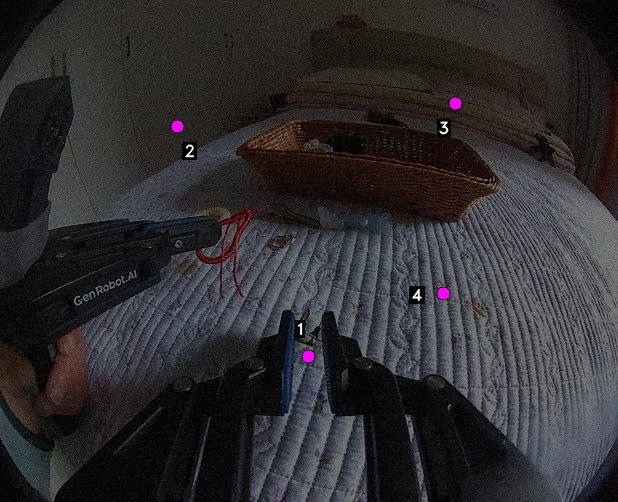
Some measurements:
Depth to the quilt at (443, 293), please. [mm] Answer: About 155 millimetres
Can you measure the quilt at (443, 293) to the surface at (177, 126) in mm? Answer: About 1476 millimetres
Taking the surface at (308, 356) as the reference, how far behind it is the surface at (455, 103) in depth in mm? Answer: About 681 millimetres
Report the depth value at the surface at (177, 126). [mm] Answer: About 1068 millimetres
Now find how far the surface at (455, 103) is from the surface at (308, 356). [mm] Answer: About 1280 millimetres
